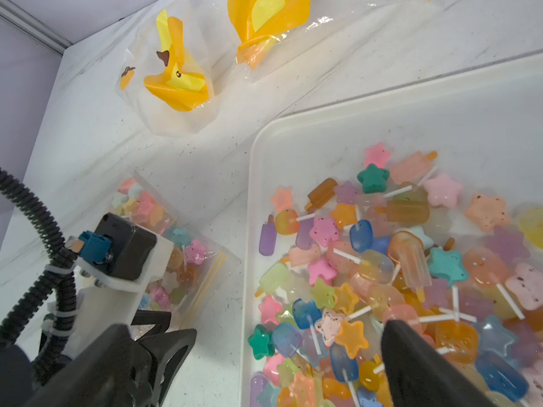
Q: How big is the sideways gap from the hand to the white tray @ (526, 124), and which way?
(a) 187 mm to the right
(b) 187 mm to the left
A: a
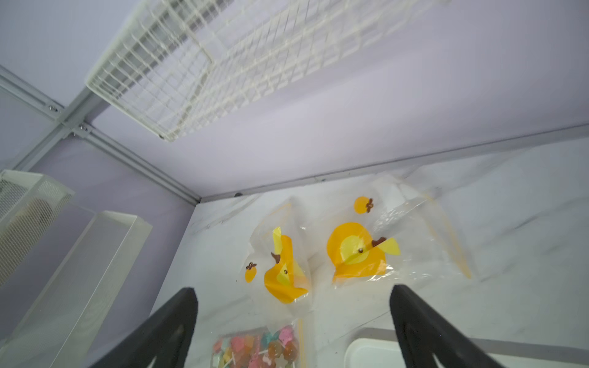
Q: How big is the sideways gap from the hand to the ziploc bag @ (277, 274), and which way?
(a) 26 mm to the right
(b) 26 mm to the left
A: b
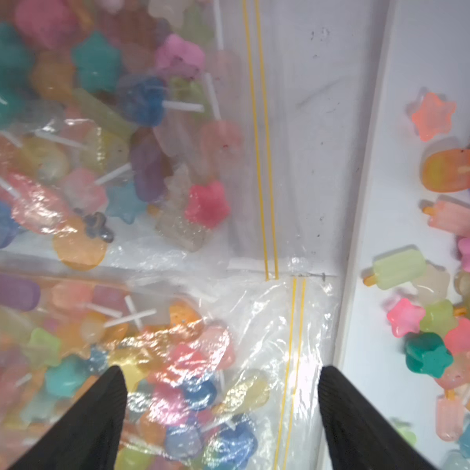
Q: How big is the sideways gap from the hand to the yellow zip strip @ (254, 129), and which way? No need to be exact.
A: 14 mm to the right
